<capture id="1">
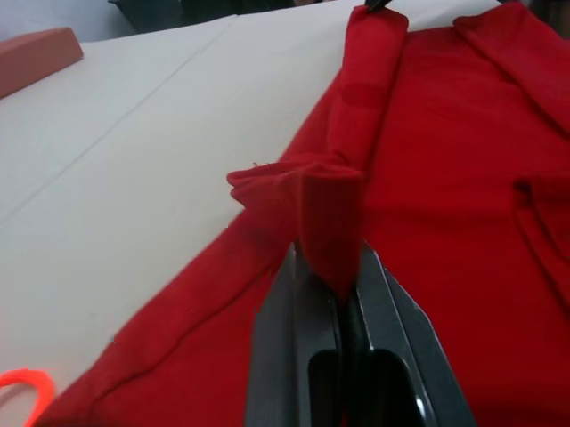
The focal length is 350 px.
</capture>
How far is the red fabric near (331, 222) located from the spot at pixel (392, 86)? About 21.6 cm
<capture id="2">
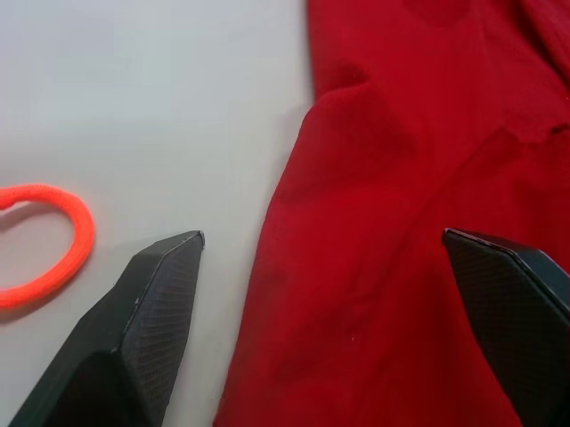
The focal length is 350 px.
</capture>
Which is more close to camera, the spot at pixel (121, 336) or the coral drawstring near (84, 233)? The spot at pixel (121, 336)
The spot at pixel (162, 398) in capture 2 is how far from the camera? About 6.8 cm
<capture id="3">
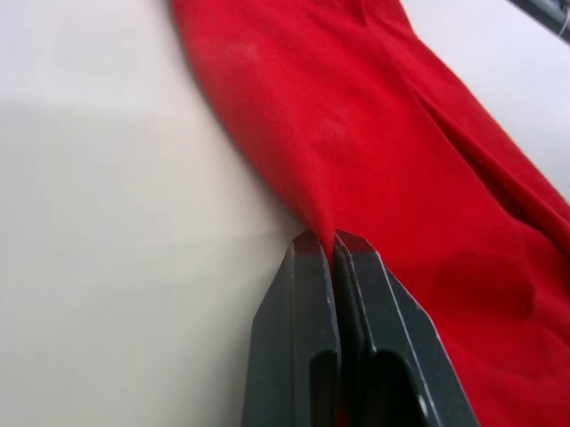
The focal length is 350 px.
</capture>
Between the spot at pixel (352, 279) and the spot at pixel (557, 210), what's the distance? About 12.9 cm
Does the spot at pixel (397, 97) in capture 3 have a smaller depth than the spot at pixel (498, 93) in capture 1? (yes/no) Yes
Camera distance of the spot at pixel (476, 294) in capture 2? About 8.3 cm
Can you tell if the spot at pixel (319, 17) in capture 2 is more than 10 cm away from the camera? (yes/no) Yes
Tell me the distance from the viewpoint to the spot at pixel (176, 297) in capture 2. About 7.7 cm
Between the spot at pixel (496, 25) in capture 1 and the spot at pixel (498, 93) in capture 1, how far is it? About 12.8 cm
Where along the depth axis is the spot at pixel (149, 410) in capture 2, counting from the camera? About 6.3 cm
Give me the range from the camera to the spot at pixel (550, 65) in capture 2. About 17.1 cm
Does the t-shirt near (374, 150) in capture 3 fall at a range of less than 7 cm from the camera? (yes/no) No
